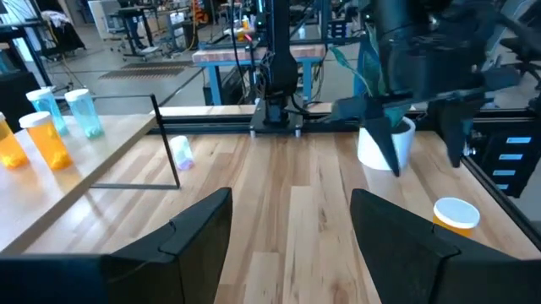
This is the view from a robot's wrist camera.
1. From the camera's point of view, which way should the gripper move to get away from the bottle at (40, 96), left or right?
right
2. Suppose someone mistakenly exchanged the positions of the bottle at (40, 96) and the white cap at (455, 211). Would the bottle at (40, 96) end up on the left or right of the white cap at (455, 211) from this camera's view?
right
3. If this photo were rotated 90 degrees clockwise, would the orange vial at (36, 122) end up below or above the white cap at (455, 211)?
above
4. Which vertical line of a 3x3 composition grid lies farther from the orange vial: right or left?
right
